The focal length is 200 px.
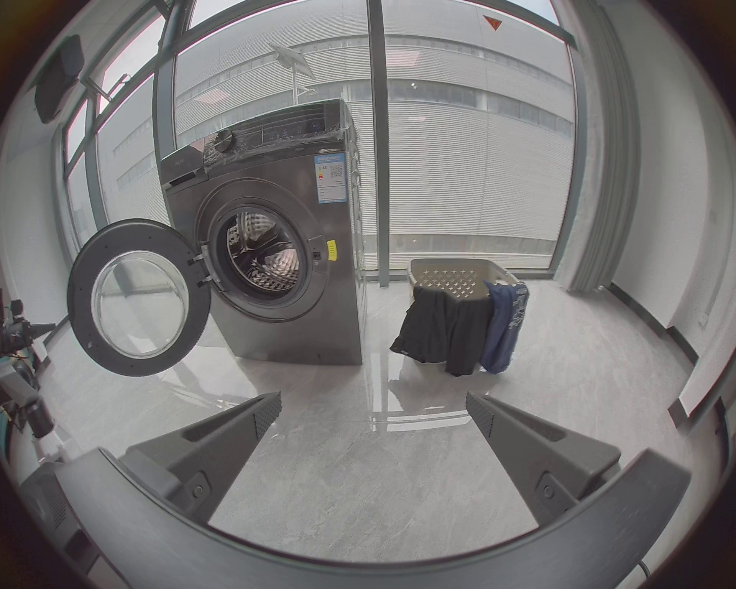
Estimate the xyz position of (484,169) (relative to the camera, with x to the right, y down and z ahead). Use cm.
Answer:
(73.1, -78.5, 102.1)

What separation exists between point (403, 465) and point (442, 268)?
70.6 centimetres

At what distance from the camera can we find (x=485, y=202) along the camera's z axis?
44.63 inches

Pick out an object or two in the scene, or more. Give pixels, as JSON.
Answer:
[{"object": "white wall", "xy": [683, 214]}]

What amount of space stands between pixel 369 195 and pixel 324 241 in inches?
29.23

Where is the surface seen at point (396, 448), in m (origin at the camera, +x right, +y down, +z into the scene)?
(0.082, 0.453, 0.495)

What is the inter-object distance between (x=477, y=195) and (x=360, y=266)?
1006mm

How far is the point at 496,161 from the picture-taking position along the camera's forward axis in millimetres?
985

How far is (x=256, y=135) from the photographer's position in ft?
1.130

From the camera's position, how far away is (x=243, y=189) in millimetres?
421

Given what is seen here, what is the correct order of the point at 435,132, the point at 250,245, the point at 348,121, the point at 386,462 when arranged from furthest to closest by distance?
the point at 435,132 → the point at 250,245 → the point at 386,462 → the point at 348,121

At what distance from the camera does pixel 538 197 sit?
1.073m

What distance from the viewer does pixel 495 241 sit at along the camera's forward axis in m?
1.274

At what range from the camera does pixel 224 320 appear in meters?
0.664

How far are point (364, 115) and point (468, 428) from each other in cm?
145.1

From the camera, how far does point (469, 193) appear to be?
3.640 ft

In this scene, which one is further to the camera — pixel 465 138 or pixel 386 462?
pixel 465 138

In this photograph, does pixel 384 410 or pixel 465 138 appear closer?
pixel 384 410
